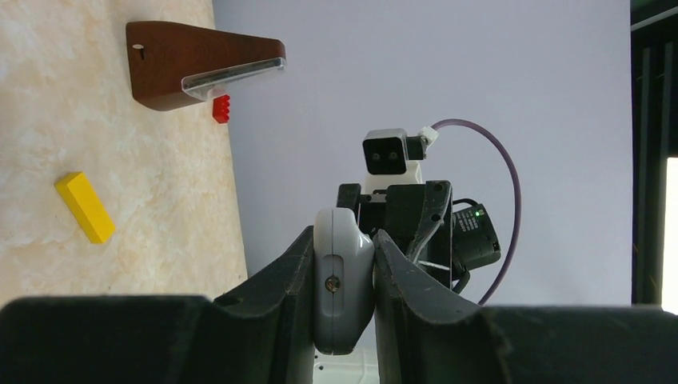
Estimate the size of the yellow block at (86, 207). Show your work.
Physical size: about 7.7 cm
Opposite edges: (66, 176), (107, 239)
Apparent size = sqrt((107 - 66)^2 + (239 - 176)^2) = 75 px
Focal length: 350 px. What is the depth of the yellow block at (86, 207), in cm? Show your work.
Depth = focal length * physical size / apparent size = 350 * 7.7 / 75 = 35.9 cm
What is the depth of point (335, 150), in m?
0.830
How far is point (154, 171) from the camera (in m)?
0.491
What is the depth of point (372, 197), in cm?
33.9
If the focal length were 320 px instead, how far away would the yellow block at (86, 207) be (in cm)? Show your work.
Depth = focal length * physical size / apparent size = 320 * 7.7 / 75 = 32.9 cm
